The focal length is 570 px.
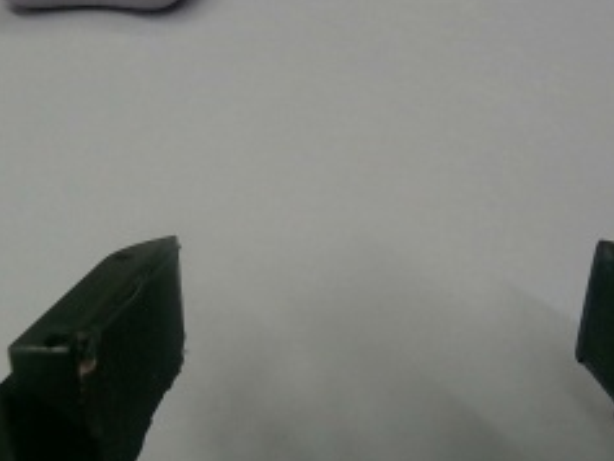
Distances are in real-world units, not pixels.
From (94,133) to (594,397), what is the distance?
7.00 inches

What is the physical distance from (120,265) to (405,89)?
159 mm

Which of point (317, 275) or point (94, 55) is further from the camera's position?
point (94, 55)

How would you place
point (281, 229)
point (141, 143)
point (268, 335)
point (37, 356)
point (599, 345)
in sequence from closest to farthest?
point (37, 356) < point (599, 345) < point (268, 335) < point (281, 229) < point (141, 143)

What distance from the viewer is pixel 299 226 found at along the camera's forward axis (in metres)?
0.171

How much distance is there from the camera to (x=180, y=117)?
8.22 inches

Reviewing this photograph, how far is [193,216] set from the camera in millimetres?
176

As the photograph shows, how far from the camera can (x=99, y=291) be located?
76 millimetres

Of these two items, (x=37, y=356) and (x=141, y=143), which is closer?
(x=37, y=356)

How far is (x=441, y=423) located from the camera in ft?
0.418

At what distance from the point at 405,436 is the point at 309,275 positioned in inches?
2.03

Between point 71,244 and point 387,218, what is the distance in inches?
3.73

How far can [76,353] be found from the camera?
6.4 centimetres

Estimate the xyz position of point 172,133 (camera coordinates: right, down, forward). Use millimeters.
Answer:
(-48, -34, 203)

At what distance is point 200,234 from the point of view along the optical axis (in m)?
0.170

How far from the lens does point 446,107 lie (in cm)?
20.8

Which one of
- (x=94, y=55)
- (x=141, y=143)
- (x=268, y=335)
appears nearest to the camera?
(x=268, y=335)

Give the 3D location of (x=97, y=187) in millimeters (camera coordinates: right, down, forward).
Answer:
(-68, -14, 185)

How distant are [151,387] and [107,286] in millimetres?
17

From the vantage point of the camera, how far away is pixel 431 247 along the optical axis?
0.535 ft

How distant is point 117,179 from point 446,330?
0.378 ft

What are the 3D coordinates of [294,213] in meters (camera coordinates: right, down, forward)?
(-0.004, -0.005, 0.175)

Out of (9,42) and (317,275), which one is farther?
(9,42)
